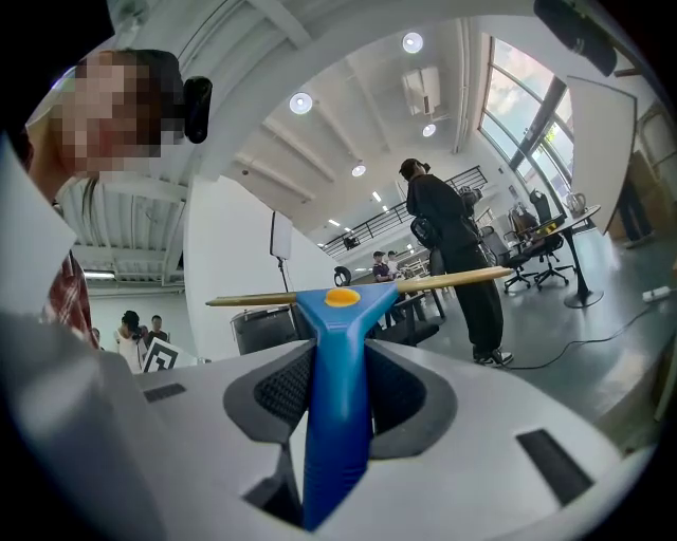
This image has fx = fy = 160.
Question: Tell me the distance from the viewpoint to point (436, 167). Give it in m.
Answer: 4.904

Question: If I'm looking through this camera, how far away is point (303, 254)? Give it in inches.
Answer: 133.1

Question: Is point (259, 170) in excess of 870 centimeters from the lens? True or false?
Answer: False.

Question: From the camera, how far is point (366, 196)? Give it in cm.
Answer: 638.5

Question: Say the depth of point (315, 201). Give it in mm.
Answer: 6627

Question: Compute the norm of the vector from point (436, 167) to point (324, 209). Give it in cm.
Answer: 487.0

